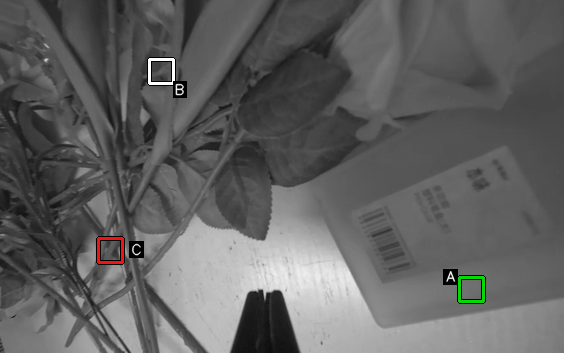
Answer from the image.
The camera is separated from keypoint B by 12.9 cm.
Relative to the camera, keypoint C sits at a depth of 19.1 cm.
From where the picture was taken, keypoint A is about 8.7 cm away.
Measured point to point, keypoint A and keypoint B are 18.4 cm apart.
